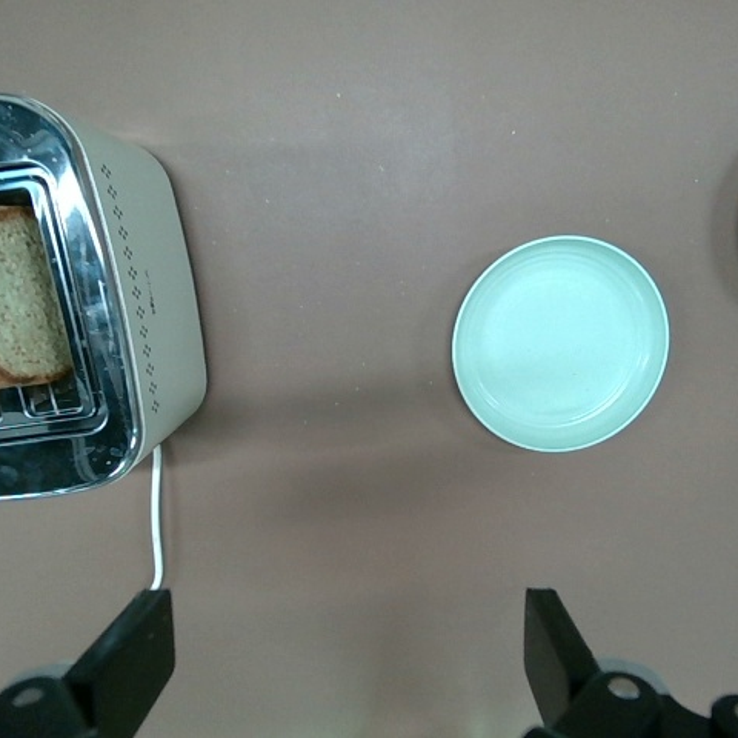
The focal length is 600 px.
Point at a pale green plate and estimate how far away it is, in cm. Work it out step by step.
Location: (560, 337)
Opposite edges: (560, 236), (560, 451)
Apparent span = 451 − 236 = 215 px
Actual span ≈ 20.0 cm
Distance from the camera = focal length × actual span ÷ apparent span = 600 × 20.0 ÷ 215 = 55.8 cm
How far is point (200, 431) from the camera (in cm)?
57.0
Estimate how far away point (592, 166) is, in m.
0.530
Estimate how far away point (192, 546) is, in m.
0.594
